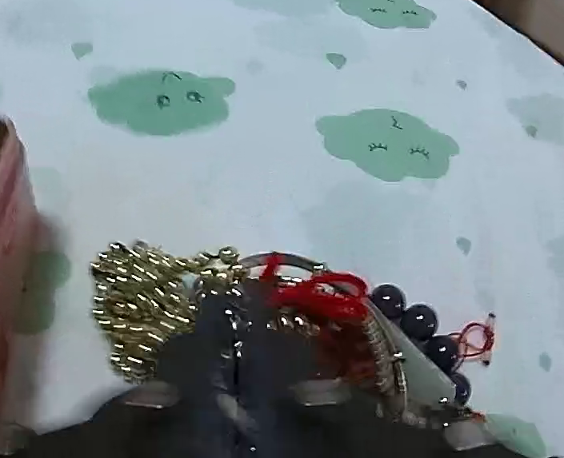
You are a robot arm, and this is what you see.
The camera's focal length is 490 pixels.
Q1. Who's farther from the camera here, the surface at (498, 55) or the surface at (440, 390)?
A1. the surface at (498, 55)

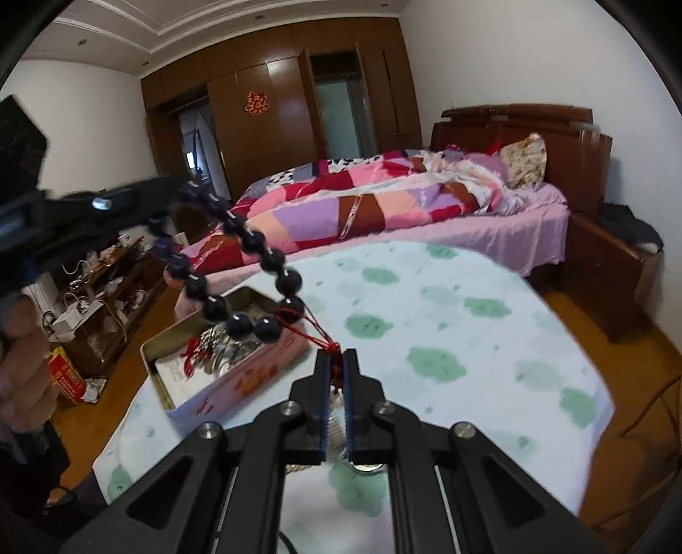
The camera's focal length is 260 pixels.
Q2. Who's farther from the camera here, the surface at (373, 276) or the surface at (259, 191)?
A2. the surface at (259, 191)

